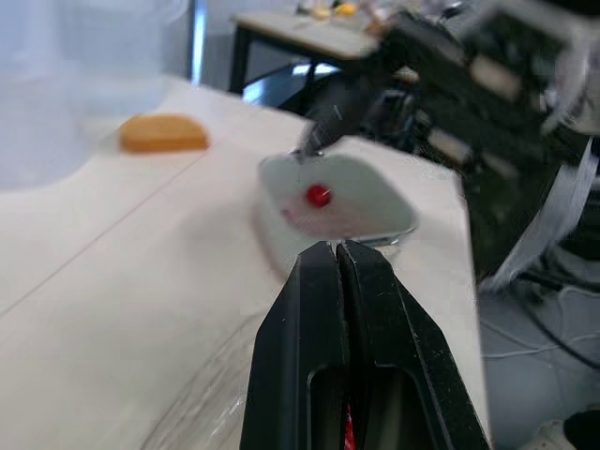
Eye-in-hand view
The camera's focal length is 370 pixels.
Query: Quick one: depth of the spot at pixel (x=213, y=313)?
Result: The camera is separated from the spot at pixel (x=213, y=313) by 32.1 cm.
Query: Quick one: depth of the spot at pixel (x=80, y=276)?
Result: The camera is separated from the spot at pixel (x=80, y=276) by 32.6 cm.
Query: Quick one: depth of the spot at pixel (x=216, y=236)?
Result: The camera is separated from the spot at pixel (x=216, y=236) by 40.0 cm.
